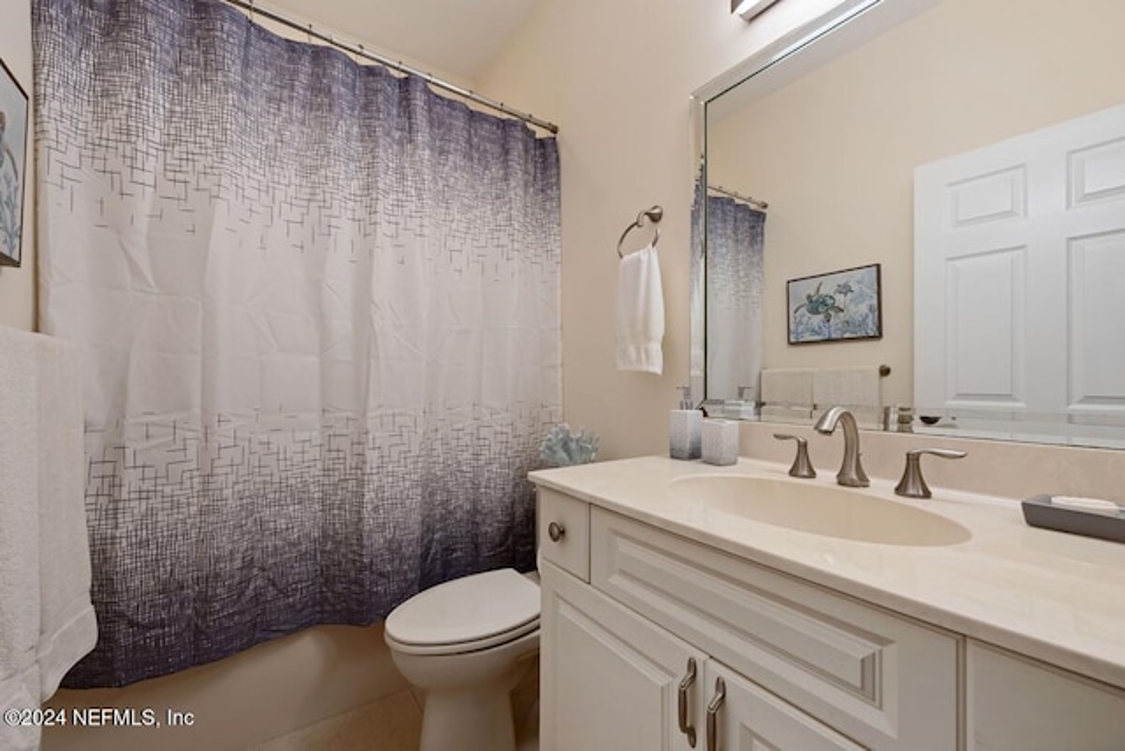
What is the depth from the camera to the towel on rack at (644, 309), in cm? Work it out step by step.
Edges: (648, 244), (648, 372)
True span across the line of sight: about 38.2 cm
Span in pixels = 372 - 244 = 128 px
Focal length: about 450 px
Distance = focal length * true span / span in pixels = 450 * 38.2 / 128 = 134.3 cm
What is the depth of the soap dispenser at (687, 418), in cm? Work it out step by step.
Edges: (688, 387), (679, 459)
True span across the line of sight: about 18.8 cm
Span in pixels = sqrt((688 - 679)^2 + (459 - 387)^2) = 73 px
Distance = focal length * true span / span in pixels = 450 * 18.8 / 73 = 115.9 cm
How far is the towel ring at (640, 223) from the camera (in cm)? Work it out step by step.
Edges: (660, 206), (620, 258)
True span across the line of sight: about 20.3 cm
Span in pixels = sqrt((660 - 620)^2 + (258 - 206)^2) = 66 px
Distance = focal length * true span / span in pixels = 450 * 20.3 / 66 = 138.4 cm
